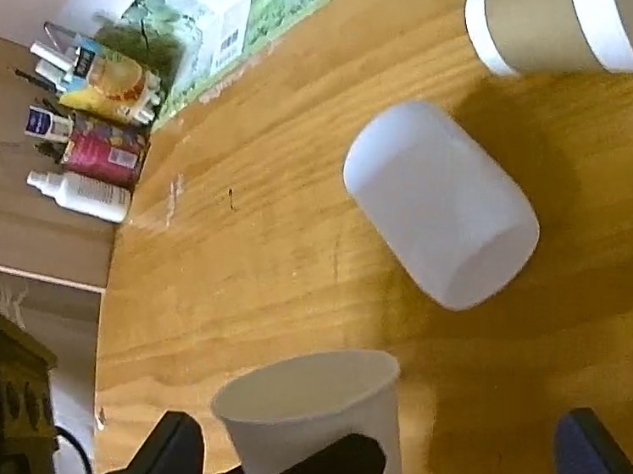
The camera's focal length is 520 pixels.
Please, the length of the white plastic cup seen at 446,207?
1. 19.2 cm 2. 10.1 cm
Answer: 2
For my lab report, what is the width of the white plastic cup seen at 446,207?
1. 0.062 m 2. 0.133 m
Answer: 1
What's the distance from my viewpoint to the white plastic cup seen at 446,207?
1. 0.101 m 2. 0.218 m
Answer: 2
